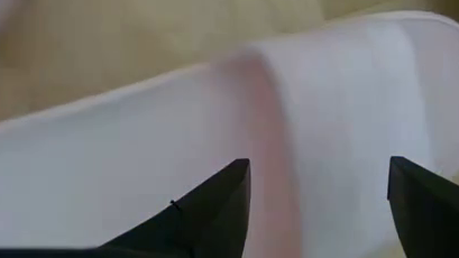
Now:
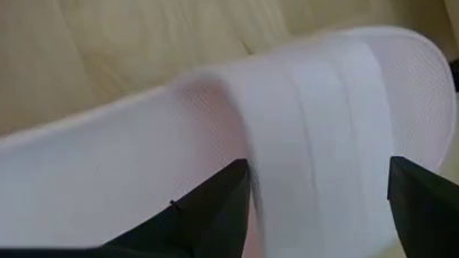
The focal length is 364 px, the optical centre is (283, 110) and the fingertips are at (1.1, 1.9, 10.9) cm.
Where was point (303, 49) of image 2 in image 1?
[341, 32]
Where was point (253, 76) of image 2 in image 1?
[294, 56]
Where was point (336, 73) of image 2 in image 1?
[372, 58]
